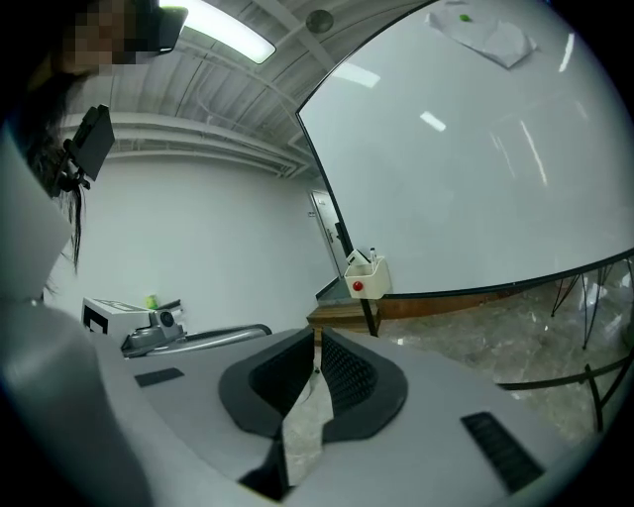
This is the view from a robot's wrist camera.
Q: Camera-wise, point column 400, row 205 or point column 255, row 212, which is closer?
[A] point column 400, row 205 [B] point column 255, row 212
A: [A] point column 400, row 205
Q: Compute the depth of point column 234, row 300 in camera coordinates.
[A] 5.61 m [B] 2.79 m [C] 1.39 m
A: [C] 1.39 m
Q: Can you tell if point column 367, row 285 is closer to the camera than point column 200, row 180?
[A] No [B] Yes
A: [B] Yes
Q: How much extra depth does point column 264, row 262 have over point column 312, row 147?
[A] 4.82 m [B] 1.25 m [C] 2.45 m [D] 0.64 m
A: [B] 1.25 m
